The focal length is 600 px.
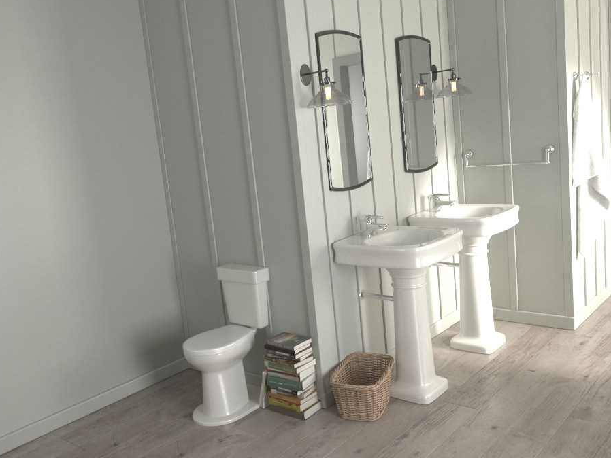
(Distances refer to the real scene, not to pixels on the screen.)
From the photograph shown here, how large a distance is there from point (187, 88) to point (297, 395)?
189cm

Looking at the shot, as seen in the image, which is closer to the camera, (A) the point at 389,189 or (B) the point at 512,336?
(A) the point at 389,189

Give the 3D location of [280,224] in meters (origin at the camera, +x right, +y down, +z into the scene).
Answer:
(-0.14, -0.02, 3.30)

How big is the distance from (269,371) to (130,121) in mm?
1745

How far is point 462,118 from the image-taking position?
14.5ft

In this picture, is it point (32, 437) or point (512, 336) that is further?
point (512, 336)

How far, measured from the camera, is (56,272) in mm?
3311

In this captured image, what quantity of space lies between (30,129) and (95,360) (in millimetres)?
1403

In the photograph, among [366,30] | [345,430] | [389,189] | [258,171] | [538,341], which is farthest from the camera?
[538,341]

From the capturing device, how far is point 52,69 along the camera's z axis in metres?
3.26

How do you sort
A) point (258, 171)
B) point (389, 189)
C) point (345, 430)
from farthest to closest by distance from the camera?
point (389, 189) → point (258, 171) → point (345, 430)

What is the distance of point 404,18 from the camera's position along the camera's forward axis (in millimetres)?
3852

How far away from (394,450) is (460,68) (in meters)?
2.70

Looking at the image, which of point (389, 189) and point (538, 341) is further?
point (538, 341)

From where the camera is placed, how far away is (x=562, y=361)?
3.72 m

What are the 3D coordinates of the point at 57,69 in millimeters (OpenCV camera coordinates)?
(-1394, -900, 3282)

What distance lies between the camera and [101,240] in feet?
11.6

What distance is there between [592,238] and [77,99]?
3417mm

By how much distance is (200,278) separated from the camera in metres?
3.84

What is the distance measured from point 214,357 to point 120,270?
91cm

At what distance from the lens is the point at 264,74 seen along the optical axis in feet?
10.4

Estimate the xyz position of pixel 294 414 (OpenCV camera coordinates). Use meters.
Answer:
(-0.06, 1.00, 3.26)

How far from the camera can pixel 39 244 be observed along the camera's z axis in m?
3.23
